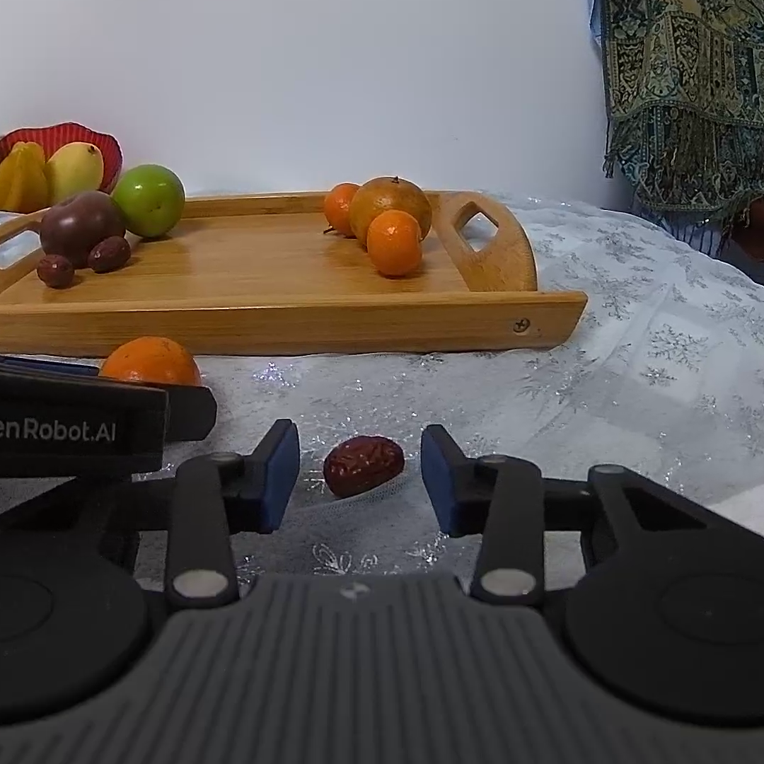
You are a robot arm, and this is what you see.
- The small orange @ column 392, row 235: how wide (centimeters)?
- 3.0 cm
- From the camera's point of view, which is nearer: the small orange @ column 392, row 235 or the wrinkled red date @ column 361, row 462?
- The wrinkled red date is the nearer one.
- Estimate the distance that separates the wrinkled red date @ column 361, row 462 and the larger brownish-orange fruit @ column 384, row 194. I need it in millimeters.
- Around 203 mm.
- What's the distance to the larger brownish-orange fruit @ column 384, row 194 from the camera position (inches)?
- Its depth is about 12.7 in.
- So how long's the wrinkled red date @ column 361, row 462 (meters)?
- That's around 0.026 m.
